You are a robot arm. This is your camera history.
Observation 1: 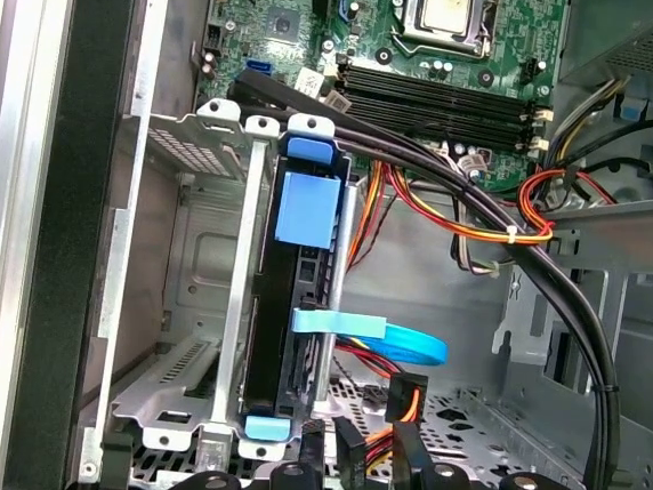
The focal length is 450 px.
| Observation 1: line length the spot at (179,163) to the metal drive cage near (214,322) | 11 cm |
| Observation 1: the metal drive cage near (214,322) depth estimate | 32 cm |
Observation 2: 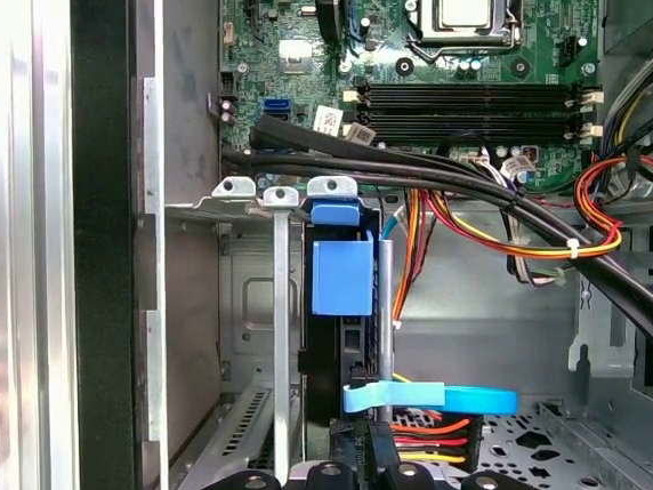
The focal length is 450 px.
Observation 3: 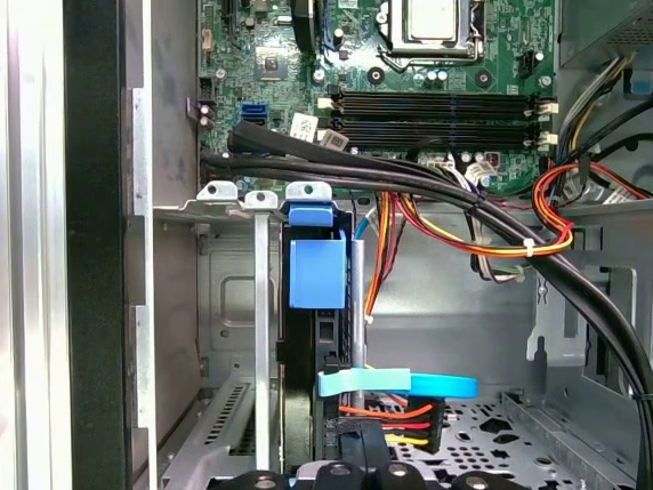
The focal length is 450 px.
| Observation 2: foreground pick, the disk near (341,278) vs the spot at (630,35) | the disk near (341,278) |
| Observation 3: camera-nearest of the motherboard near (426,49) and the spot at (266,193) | the spot at (266,193) |
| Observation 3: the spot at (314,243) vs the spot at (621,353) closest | the spot at (314,243) |
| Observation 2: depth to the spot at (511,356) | 31 cm |
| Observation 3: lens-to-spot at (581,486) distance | 21 cm |
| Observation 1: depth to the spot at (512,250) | 25 cm |
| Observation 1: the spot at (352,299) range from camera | 33 cm |
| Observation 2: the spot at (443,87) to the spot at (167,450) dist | 26 cm |
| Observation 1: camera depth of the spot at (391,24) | 32 cm |
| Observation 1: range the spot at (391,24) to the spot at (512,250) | 18 cm |
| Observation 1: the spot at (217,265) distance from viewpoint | 32 cm |
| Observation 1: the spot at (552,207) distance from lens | 32 cm |
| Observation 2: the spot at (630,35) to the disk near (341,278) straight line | 26 cm |
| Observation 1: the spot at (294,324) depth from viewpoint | 16 cm |
